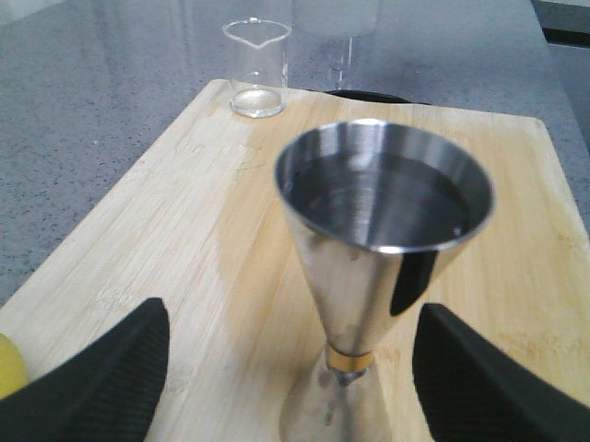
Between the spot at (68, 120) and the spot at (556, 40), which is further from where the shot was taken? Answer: The spot at (556, 40)
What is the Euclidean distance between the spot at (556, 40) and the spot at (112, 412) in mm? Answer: 845 mm
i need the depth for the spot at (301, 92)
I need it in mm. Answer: 392 mm
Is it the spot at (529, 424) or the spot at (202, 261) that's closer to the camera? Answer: The spot at (529, 424)
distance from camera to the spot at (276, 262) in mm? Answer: 237 mm
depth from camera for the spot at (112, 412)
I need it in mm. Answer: 81 mm
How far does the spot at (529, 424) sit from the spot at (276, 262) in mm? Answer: 174 mm
